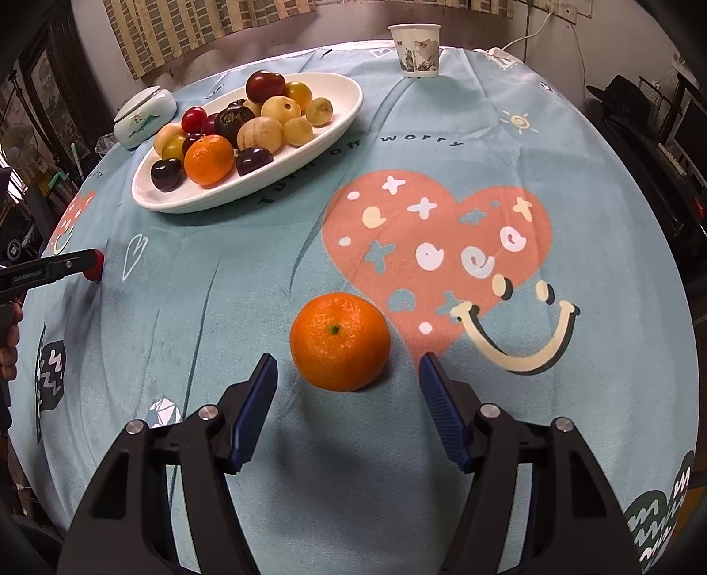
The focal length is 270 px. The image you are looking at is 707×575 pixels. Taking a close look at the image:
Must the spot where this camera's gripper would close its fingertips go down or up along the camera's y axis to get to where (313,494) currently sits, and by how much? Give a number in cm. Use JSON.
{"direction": "down", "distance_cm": 6.2}

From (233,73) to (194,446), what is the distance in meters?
0.668

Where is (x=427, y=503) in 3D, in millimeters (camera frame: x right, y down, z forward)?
(36, 99, 93)

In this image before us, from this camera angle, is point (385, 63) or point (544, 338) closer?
point (544, 338)

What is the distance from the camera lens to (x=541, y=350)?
0.381 feet

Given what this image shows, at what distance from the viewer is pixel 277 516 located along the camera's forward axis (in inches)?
3.81

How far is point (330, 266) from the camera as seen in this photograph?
15.6 centimetres

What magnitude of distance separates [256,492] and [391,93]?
1.237 feet

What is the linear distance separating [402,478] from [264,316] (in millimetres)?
112

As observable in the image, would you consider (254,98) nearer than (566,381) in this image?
No

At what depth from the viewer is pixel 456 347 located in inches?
4.97

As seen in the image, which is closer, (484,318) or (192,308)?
(484,318)

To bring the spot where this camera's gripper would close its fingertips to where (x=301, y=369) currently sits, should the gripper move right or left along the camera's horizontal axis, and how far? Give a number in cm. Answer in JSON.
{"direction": "left", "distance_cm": 2.2}

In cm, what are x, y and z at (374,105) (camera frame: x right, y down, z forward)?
(2.6, -19.7, 24.5)

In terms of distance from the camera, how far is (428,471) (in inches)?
3.99

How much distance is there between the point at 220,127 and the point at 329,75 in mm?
145

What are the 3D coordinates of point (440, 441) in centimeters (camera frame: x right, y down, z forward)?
(4.2, 7.1, 10.7)

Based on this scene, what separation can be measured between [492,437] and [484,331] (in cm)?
7.5

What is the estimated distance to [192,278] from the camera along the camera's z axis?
0.167 metres

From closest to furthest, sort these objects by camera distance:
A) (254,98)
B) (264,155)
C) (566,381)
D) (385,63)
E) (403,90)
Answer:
(566,381)
(264,155)
(254,98)
(403,90)
(385,63)

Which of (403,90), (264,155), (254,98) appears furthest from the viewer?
(403,90)

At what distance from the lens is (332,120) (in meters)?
0.225

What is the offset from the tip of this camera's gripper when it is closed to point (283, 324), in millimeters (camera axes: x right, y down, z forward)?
(-37, -17, 15)

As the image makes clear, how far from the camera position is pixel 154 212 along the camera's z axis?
21.3cm

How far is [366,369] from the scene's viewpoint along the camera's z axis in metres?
0.106

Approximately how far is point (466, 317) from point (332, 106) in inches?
8.62

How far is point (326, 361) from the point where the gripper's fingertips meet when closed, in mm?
29
